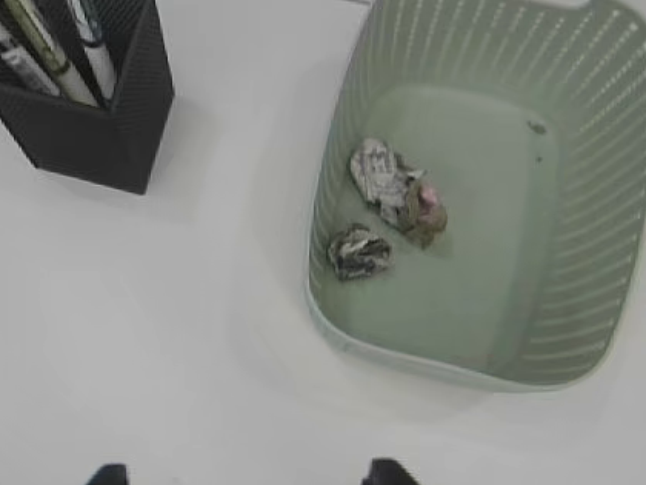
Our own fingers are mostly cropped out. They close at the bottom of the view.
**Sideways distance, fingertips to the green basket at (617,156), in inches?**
8.1 inches to the right

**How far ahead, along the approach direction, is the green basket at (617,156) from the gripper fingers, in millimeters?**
301 millimeters

